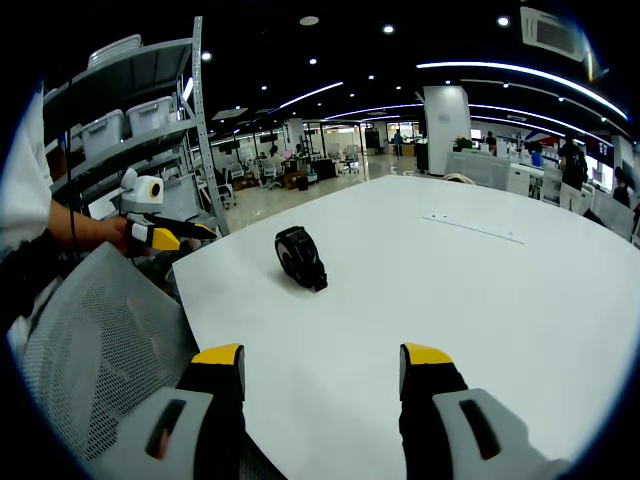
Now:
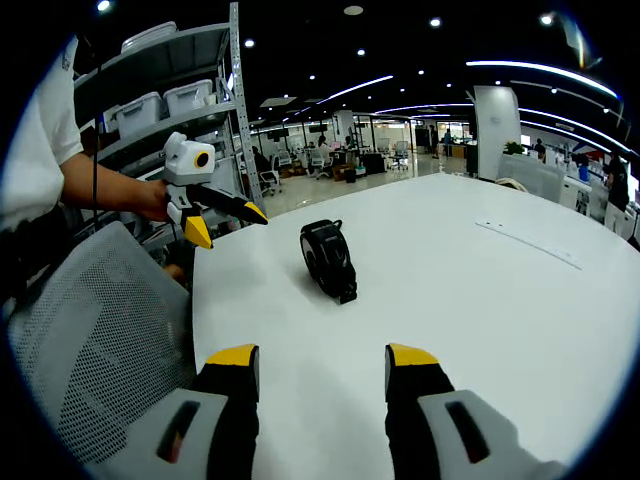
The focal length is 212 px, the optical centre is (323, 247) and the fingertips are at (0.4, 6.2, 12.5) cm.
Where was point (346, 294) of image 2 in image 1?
[318, 283]
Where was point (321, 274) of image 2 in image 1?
[297, 270]
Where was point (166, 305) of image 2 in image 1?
[160, 316]
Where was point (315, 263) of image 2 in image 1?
[291, 262]
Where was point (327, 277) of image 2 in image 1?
[302, 272]
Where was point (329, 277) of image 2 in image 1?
[304, 272]
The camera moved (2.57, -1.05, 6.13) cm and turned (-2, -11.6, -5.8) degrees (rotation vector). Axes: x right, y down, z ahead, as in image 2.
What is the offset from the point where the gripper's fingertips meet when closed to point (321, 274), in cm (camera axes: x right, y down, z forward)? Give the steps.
In image 1: (297, 270)
Lens distortion: small
Without the rotation = (297, 270) rotated by (2, 11.6, 5.8) degrees = (338, 262)
Parallax in x = 338 − 321 = 17 px
Pixels from centre = 338 − 323 = 15 px
Depth = (focal length × move right − pixels from centre × move ahead) ÷ parallax = (212 × 2.57 − 15 × 6.13) ÷ 17 = (544.84 − 91.95) ÷ 17 = 452.89 ÷ 17 = 26.6 cm
Right of the camera = (x − centre x) × depth ÷ focal length = (321 − 323) × 26.6 ÷ 212 = -0.3 cm
Down from the camera = (y − centre y) × depth ÷ focal length = (274 − 247) × 26.6 ÷ 212 = 3.4 cm
Offset = (right, down, depth) − fingertips = (-0.3, 3.4, 26.6) − (0.4, 6.2, 12.5) = (-0.7, -2.8, 14.1) cm
Would closing now pinch that exact spot? no
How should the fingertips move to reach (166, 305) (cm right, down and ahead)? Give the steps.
In image 1: (160, 316)
Lens distortion: large, but it has little effect on this depth
Without the rotation = (160, 316) rotated by (2, 11.6, 5.8) degrees = (216, 288)
Parallax in x = 216 − 166 = 50 px
Pixels from centre = 216 − 323 = -107 px
Depth = (focal length × move right − pixels from centre × move ahead) ÷ parallax = (212 × 2.57 − (-107) × 6.13) ÷ 50 = (544.84 − (-655.91)) ÷ 50 = 1200.75 ÷ 50 = 24.0 cm
Right of the camera ≈ -23.0 cm
Down from the camera ≈ 8.5 cm
Offset = (right, down, depth) − fingertips = (-23.0, 8.5, 24.0) − (0.4, 6.2, 12.5) = (-23.4, 2.3, 11.5) cm
Would closing now pinch that exact spot? no
